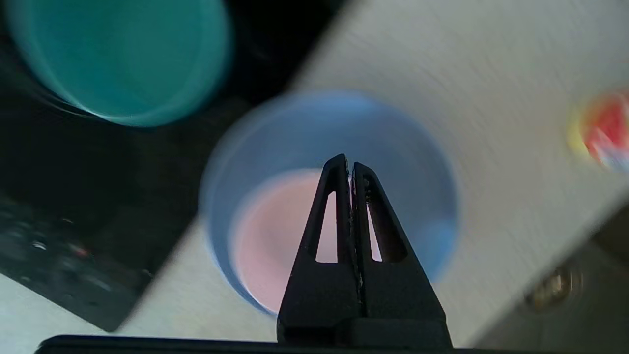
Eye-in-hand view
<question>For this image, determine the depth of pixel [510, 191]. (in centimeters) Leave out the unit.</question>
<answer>27.9</answer>
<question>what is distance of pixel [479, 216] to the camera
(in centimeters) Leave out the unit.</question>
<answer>28.4</answer>
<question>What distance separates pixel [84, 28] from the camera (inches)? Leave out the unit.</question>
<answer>7.7</answer>
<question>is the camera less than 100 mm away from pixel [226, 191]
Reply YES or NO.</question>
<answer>NO.</answer>
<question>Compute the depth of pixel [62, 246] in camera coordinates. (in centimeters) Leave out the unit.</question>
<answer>27.7</answer>
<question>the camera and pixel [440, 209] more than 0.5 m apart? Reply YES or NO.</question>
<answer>NO.</answer>
